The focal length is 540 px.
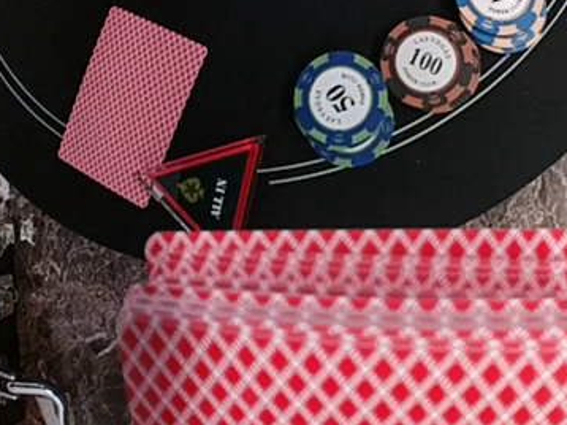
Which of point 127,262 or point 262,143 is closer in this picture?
point 262,143

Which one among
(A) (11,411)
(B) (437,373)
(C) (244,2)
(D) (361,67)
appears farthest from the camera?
(A) (11,411)

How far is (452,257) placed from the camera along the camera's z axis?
0.065 m

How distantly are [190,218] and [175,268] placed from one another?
0.634 feet

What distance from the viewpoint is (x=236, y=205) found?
10.12 inches

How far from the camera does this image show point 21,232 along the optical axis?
0.306m

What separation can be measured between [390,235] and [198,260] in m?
0.026

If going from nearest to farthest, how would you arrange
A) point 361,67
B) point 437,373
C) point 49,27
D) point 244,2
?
point 437,373
point 361,67
point 244,2
point 49,27

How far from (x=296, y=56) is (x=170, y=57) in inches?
2.55

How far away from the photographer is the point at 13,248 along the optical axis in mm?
307

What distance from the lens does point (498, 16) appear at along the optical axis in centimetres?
20.3

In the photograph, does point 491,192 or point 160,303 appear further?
point 491,192

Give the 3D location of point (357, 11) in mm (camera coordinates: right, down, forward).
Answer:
(32, -90, 230)

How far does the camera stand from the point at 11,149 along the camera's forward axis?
29.5 cm

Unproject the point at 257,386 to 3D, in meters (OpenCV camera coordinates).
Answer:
(-0.003, 0.020, 0.061)

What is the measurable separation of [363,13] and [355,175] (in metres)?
0.073

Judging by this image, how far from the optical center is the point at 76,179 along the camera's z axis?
28.5 cm

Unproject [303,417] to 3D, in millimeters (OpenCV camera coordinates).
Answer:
(2, 24, 60)

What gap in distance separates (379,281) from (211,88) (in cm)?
20.7

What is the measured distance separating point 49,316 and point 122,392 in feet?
0.207

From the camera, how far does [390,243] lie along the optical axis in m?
0.069

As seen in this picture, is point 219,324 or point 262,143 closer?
point 219,324

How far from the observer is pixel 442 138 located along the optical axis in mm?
231
